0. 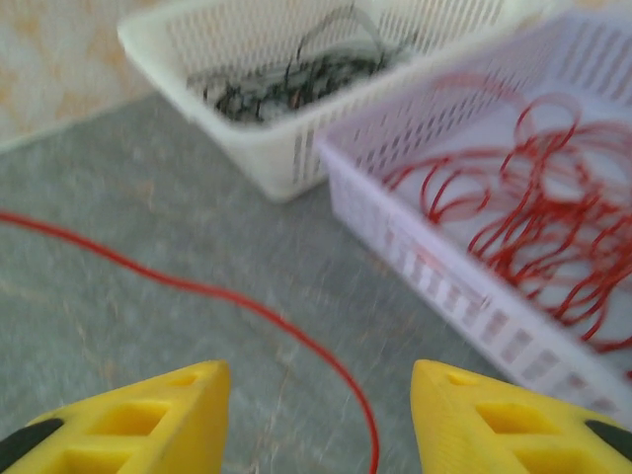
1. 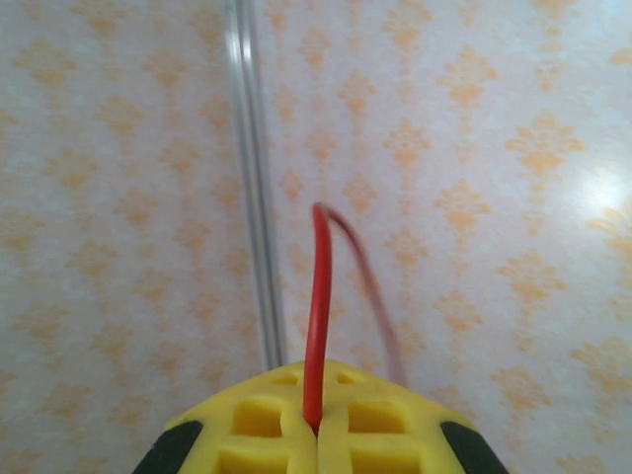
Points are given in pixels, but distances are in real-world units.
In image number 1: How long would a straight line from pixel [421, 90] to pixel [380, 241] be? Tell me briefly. roughly 185 mm
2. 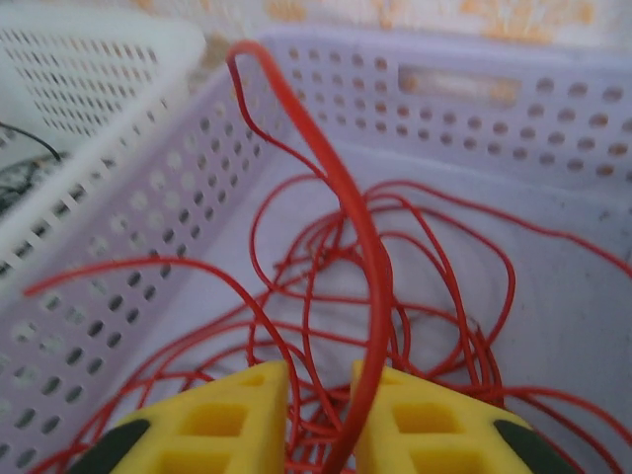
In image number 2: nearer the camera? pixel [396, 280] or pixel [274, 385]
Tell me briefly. pixel [274, 385]
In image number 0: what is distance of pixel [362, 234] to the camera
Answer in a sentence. I'd say 308 mm.
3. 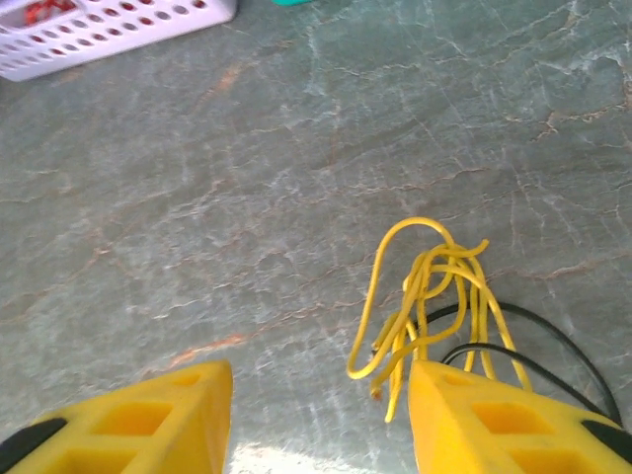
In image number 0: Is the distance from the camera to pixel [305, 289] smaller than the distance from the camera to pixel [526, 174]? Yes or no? Yes.
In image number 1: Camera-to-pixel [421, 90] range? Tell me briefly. Estimated at 397 mm.
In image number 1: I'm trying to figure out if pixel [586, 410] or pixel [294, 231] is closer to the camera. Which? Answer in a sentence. Pixel [586, 410] is closest.
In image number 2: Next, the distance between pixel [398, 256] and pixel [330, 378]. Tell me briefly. Estimated: 78 mm.
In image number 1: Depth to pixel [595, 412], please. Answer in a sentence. It's 341 mm away.
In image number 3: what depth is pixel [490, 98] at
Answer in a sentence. Pixel [490, 98] sits about 190 mm away.
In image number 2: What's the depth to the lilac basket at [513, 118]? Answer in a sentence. It's roughly 217 mm from the lens.
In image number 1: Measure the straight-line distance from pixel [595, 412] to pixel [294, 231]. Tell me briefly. Roughly 435 mm in a straight line.
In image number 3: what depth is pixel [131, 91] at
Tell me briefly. Somewhere near 288 mm.
